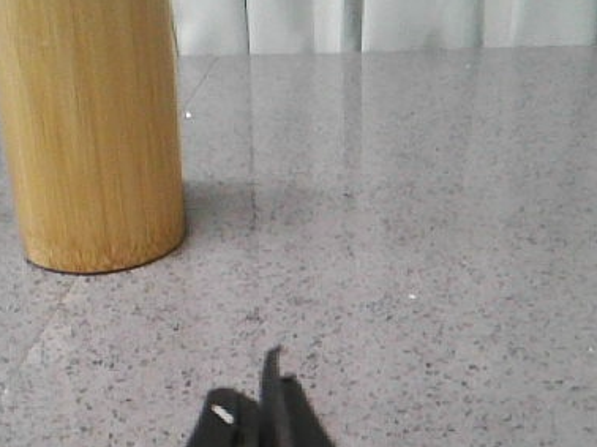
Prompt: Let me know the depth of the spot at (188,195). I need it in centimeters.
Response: 43.9cm

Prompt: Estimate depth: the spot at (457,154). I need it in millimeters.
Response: 489mm

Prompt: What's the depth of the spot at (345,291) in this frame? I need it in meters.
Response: 0.334m

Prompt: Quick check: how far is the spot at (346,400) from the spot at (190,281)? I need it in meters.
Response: 0.106m

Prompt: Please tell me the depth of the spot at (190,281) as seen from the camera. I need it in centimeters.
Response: 34.2cm

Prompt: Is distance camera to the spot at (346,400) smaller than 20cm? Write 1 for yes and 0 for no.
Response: 0

